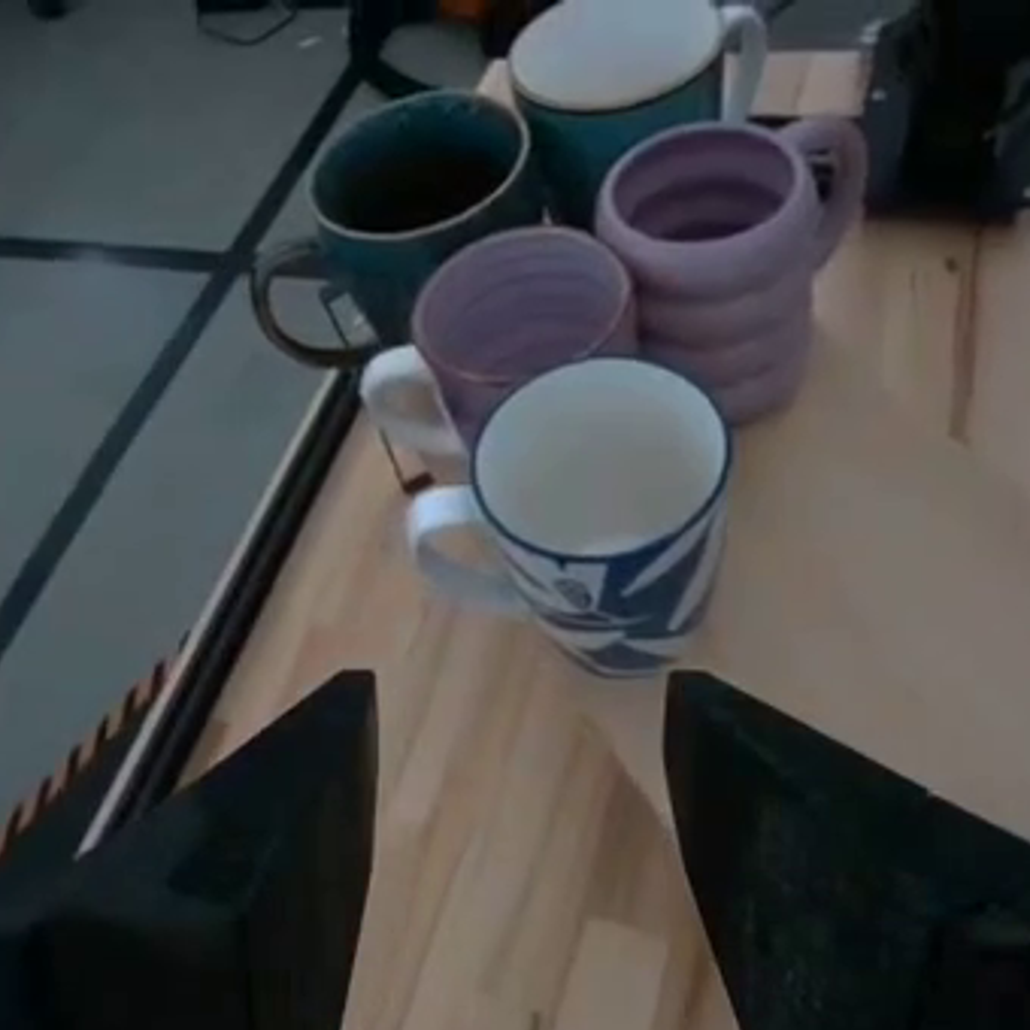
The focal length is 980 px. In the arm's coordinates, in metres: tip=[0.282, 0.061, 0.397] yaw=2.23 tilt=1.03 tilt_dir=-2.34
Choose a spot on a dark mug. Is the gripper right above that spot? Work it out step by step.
Dark mug: pixel (416, 189)
Spot straight below the gripper: below the image
Error right in the image ≈ -0.063 m
Error up in the image ≈ 0.378 m
Image right, in the arm's axes = (cos(yaw), sin(yaw)) = (cos(2.23), sin(2.23)) = (-0.612, 0.790)
Image up, in the arm's axes = (-sin(yaw), cos(yaw)) = (-0.790, -0.612)
Move = error right × image right + error up × image up = -0.063 × (-0.612, 0.790) + 0.378 × (-0.790, -0.612) = (-0.260, -0.281) m
Goal = tip + move = (0.282, 0.061) + (-0.260, -0.281) = (0.022, -0.220) m
Length of the move = √((-0.260)² + (-0.281)²) = 0.383 m
Lined up (within 0.02 m)? 0.383 ≥ 0.02, so no
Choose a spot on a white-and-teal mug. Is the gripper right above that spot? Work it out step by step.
White-and-teal mug: pixel (622, 71)
Spot straight below the gripper: below the image
Error right in the image ≈ 0.038 m
Error up in the image ≈ 0.364 m
Image right, in the arm's axes = (cos(yaw), sin(yaw)) = (cos(2.23), sin(2.23)) = (-0.612, 0.790)
Image up, in the arm's axes = (-sin(yaw), cos(yaw)) = (-0.790, -0.612)
Move = error right × image right + error up × image up = 0.038 × (-0.612, 0.790) + 0.364 × (-0.790, -0.612) = (-0.311, -0.193) m
Goal = tip + move = (0.282, 0.061) + (-0.311, -0.193) = (-0.029, -0.132) m
Length of the move = √((-0.311)² + (-0.193)²) = 0.366 m
Lined up (within 0.02 m)? 0.366 ≥ 0.02, so no
